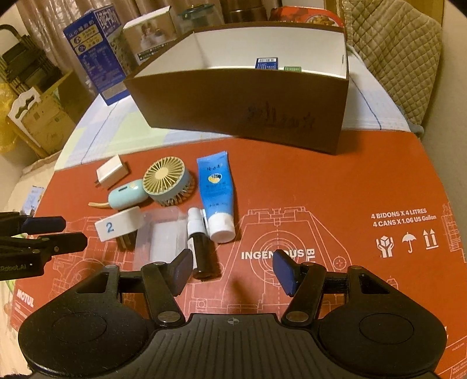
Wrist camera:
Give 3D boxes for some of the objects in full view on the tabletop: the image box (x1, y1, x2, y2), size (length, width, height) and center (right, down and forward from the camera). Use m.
1. dark spray bottle: [187, 208, 217, 280], [0.085, 0.023, 0.025], [-0.036, 0.058, 0.233] m
2. white power adapter: [95, 206, 144, 242], [0.064, 0.028, 0.048], [-0.135, 0.051, 0.247] m
3. handheld fan: [143, 156, 194, 206], [0.062, 0.060, 0.032], [-0.088, -0.010, 0.286] m
4. blue tube: [197, 151, 235, 243], [0.137, 0.043, 0.027], [-0.020, 0.000, 0.267] m

